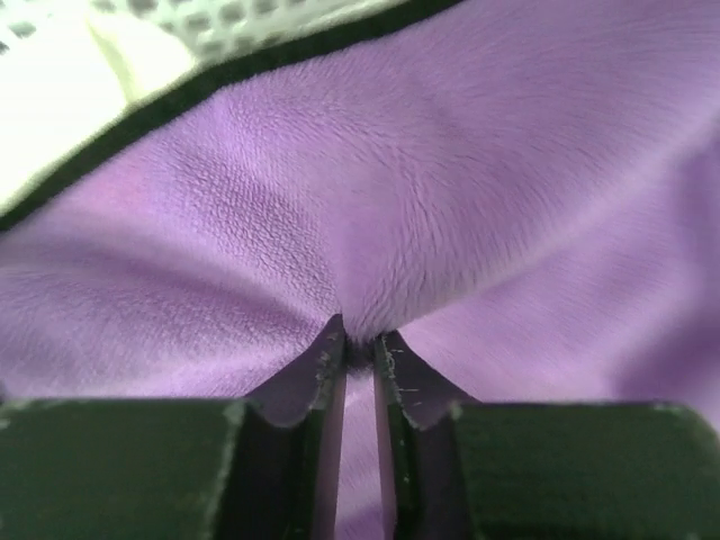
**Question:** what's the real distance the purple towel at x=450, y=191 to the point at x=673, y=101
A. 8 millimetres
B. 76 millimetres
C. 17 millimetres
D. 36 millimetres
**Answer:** B

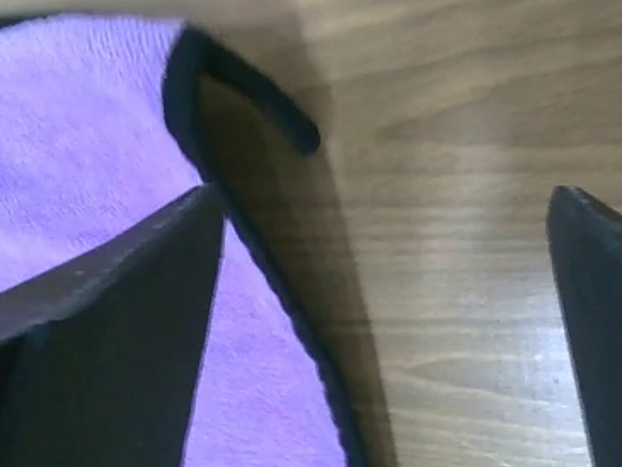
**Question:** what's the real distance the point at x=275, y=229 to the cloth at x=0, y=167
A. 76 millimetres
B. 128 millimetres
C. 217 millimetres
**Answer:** B

